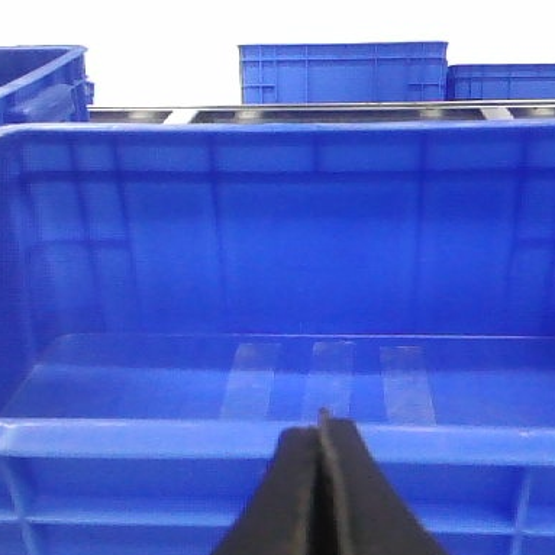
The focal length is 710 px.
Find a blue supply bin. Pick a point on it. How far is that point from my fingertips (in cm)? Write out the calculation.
Where the fingertips would meet: at (324, 477), depth ≈ 11.7 cm
Blue supply bin: at (362, 73), depth ≈ 147.9 cm
Forward = object depth - fingertip depth = 147.9 - 11.7 = 136.2 cm
Right of the fingertips ≈ 11.5 cm
Down from the fingertips ≈ -46.4 cm
Straight-line distance = √(forward² + right² + down²) = √(136.2² + 11.5² + (-46.4)²) = 144.3 cm
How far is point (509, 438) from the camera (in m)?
0.188
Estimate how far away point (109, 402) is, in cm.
46.7
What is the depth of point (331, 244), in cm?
49.7
